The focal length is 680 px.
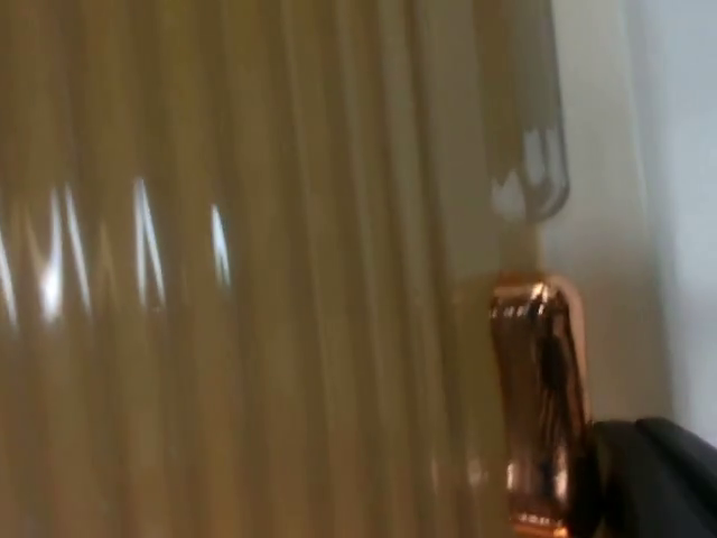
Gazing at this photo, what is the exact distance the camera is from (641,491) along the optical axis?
11.5cm
